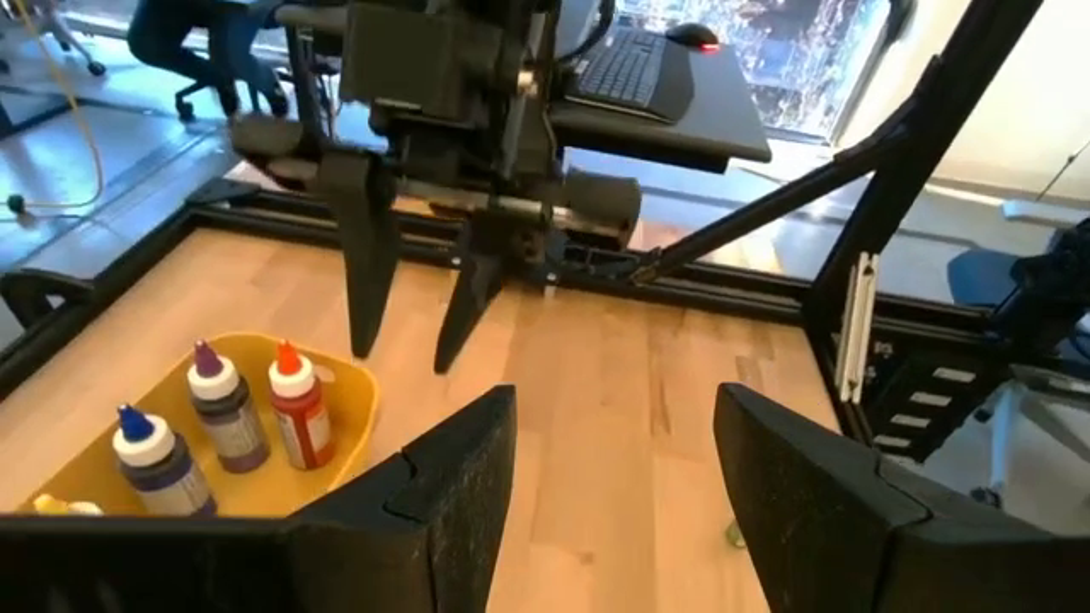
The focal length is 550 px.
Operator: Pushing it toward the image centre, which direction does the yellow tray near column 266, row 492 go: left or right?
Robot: right
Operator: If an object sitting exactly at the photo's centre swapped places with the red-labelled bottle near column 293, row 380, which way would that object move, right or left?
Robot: left
